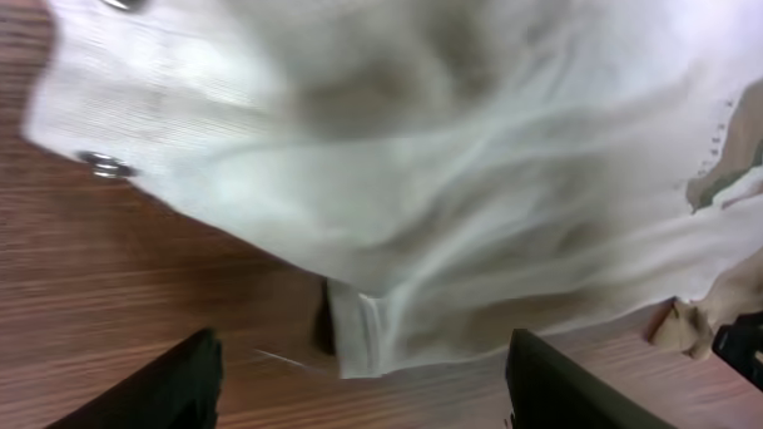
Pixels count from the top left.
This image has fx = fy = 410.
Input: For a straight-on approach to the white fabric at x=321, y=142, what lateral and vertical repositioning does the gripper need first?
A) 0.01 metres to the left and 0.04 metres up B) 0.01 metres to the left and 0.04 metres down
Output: A)
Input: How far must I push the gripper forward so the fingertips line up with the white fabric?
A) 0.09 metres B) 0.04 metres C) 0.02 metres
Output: C)
